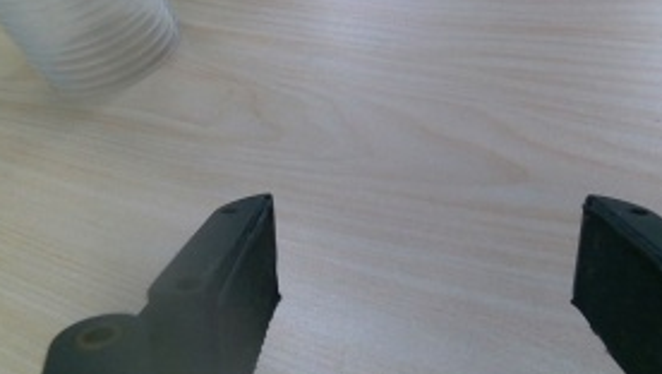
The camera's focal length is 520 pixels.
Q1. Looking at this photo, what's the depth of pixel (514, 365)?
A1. 13.5 centimetres

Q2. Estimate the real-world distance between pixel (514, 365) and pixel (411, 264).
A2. 4.2 centimetres

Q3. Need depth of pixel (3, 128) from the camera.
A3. 25.0 centimetres

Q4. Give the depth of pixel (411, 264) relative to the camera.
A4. 16.0 centimetres

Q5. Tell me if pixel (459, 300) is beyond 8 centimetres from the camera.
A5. Yep

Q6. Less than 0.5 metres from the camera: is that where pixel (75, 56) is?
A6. Yep

